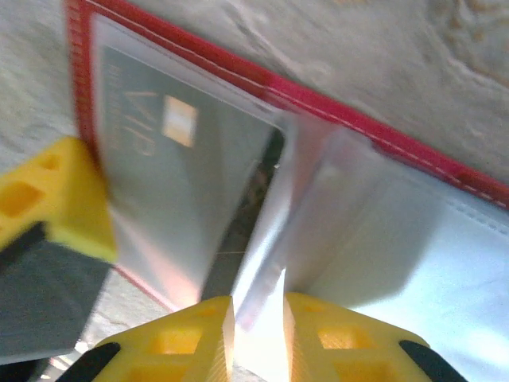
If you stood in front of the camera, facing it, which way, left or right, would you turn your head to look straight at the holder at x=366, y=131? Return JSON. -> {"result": "left"}
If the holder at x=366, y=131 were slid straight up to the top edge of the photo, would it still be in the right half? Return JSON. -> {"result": "yes"}
